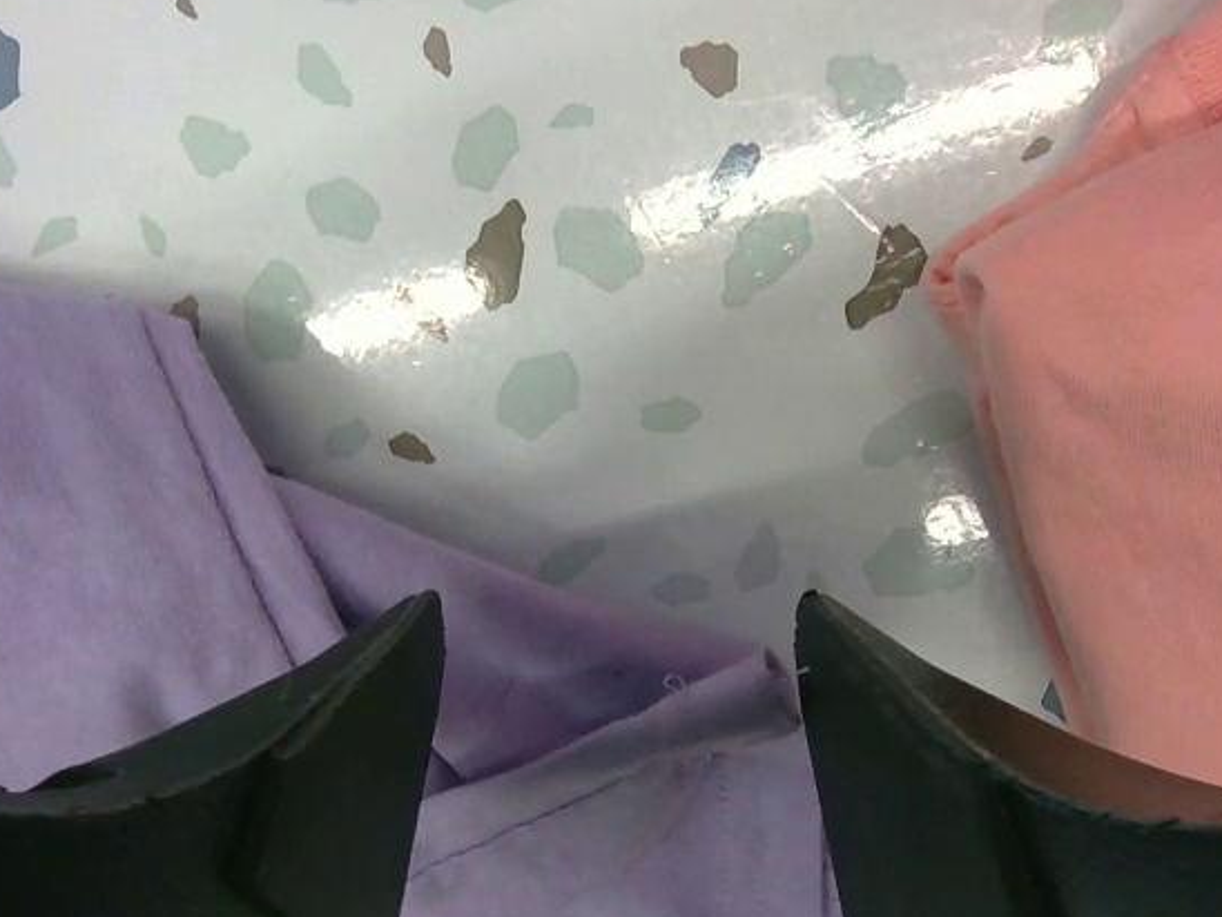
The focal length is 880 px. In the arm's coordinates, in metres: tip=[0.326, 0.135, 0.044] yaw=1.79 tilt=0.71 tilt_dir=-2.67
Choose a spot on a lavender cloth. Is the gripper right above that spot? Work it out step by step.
Lavender cloth: at (105, 572)
Where the gripper would land: (653, 571)
Error right in the image ≈ -0.089 m
Error up in the image ≈ 0.007 m
Image right, in the arm's axes = (cos(yaw), sin(yaw)) = (cos(1.79), sin(1.79)) = (-0.217, 0.976)
Image up, in the arm's axes = (-sin(yaw), cos(yaw)) = (-0.976, -0.217)
Move = error right × image right + error up × image up = -0.089 × (-0.217, 0.976) + 0.007 × (-0.976, -0.217) = (0.012, -0.088) m
Target = tip + move = (0.326, 0.135) + (0.012, -0.088) = (0.338, 0.047) m
Length of the move = √(0.012² + (-0.088)²) = 0.089 m
Lined up (within 0.02 m)? 0.089 ≥ 0.02, so no
